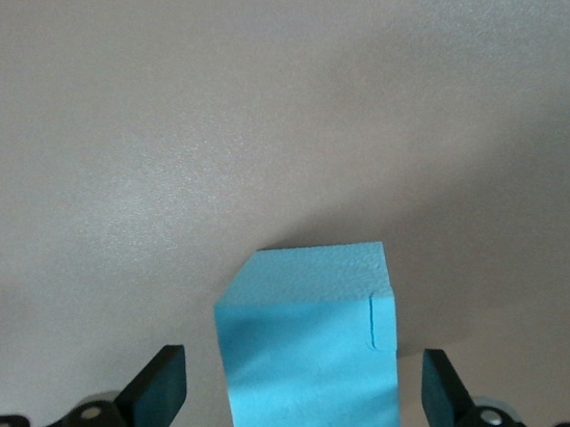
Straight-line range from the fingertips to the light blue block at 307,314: 2 in.
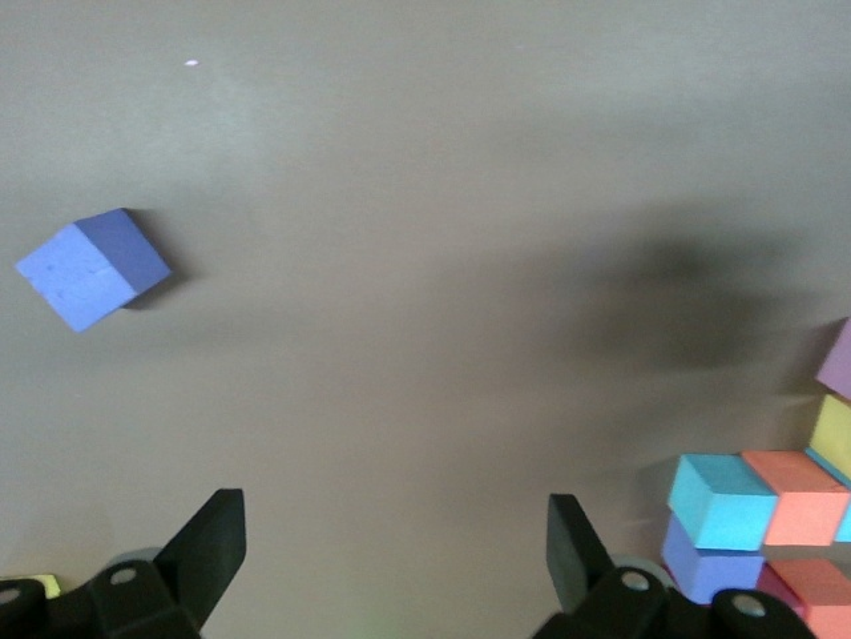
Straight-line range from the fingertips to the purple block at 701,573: 17 in.
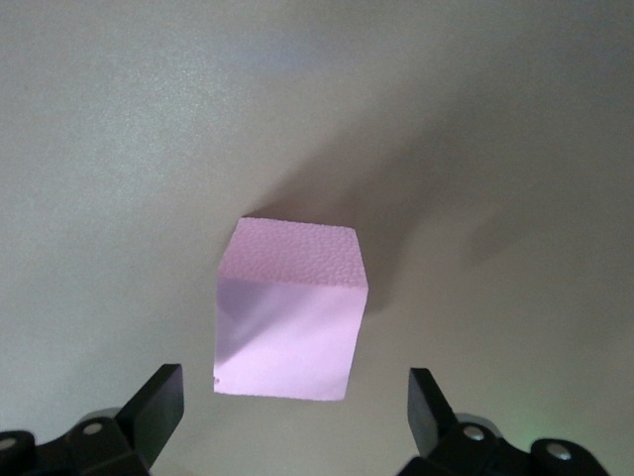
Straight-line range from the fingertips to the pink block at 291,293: 2 in.
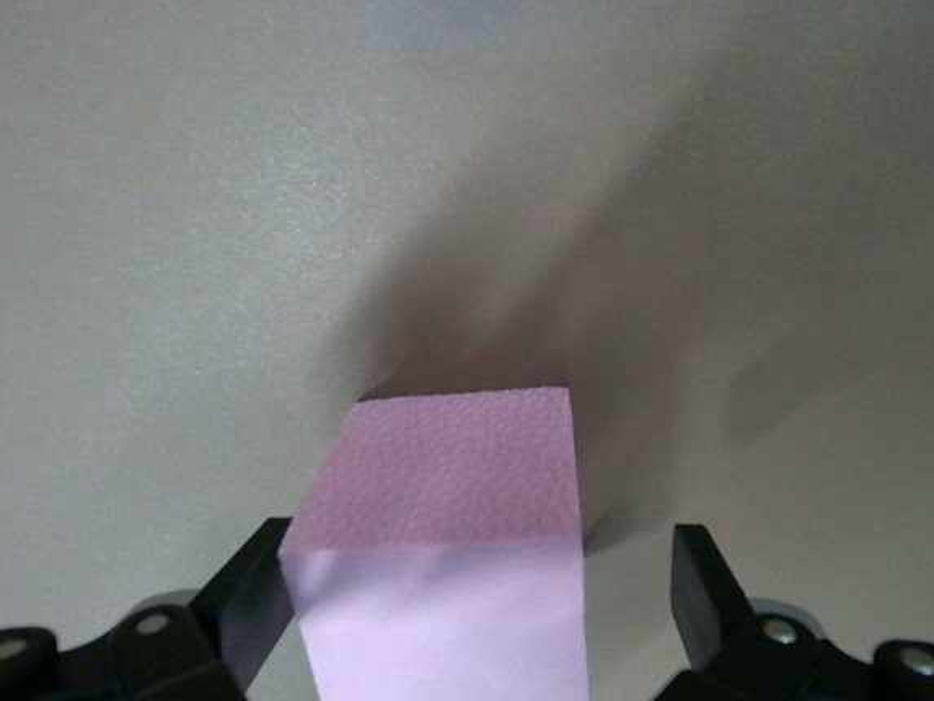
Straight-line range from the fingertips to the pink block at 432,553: 2 in.
